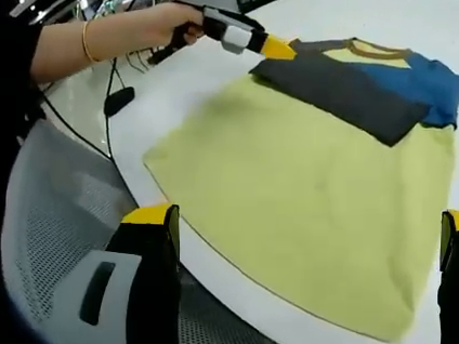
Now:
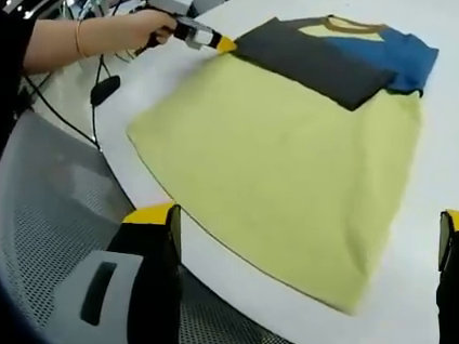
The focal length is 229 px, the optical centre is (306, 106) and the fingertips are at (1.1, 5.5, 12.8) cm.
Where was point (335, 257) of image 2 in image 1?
[377, 294]
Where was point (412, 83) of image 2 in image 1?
[446, 116]
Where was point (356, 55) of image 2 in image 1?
[386, 84]
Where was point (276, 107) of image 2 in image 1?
[307, 138]
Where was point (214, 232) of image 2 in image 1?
[249, 272]
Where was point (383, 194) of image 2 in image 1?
[424, 233]
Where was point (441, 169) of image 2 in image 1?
out of view
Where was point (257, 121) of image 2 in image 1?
[287, 152]
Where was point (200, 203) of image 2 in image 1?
[229, 238]
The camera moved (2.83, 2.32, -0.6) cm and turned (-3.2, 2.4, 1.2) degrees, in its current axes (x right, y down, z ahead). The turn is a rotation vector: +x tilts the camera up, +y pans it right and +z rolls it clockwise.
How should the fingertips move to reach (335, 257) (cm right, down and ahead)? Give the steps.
Match in image 1: (377, 294)
Lens distortion: too large to triangulate
Estimated depth ≈ 14.5 cm
Right of the camera ≈ 2.2 cm
Down from the camera ≈ 11.5 cm
Offset = (right, down, depth) - fingertips = (2.2, 11.5, 14.5) - (1.1, 5.5, 12.8) = (1.1, 6.0, 1.7) cm
Is that point where the fingertips would close? no
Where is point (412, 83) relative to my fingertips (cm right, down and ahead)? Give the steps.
Match in image 1: (446, 116)
Lens distortion: too large to triangulate
Estimated depth ≈ 27.5 cm
Right of the camera ≈ 13.9 cm
Down from the camera ≈ -2.9 cm
Offset = (right, down, depth) - fingertips = (13.9, -2.9, 27.5) - (1.1, 5.5, 12.8) = (12.8, -8.4, 14.7) cm
Is that point where the fingertips would close? no
